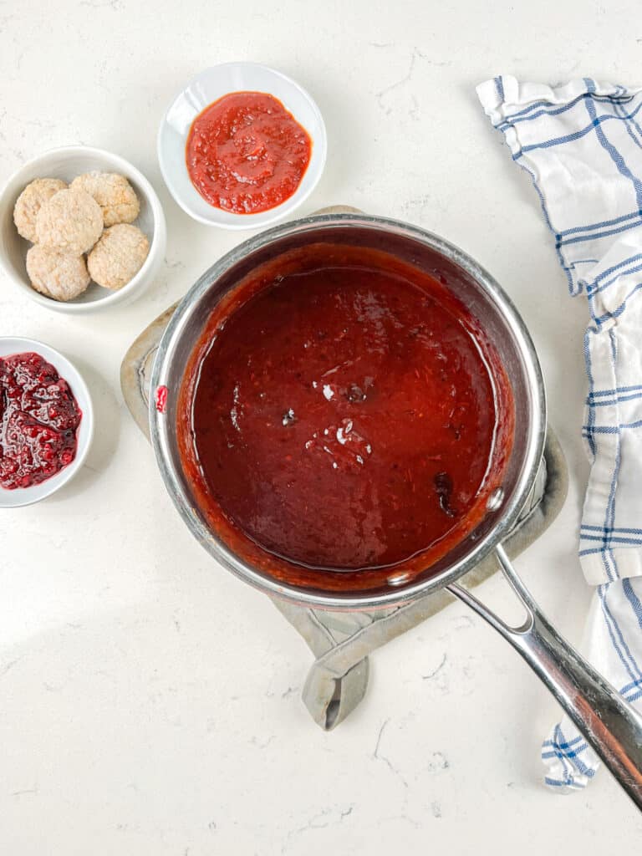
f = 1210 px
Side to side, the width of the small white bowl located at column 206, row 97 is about 3.6 inches.
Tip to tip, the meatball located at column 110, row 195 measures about 1.5 inches.
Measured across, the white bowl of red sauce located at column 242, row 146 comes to 3.6 inches.
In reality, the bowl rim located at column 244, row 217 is 3.6 inches wide.
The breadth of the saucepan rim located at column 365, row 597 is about 6.9 inches.
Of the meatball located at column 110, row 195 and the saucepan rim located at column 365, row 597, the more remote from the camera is the meatball.
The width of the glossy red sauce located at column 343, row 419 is 6.1 inches.
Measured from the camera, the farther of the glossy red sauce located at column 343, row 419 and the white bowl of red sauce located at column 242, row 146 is the white bowl of red sauce.
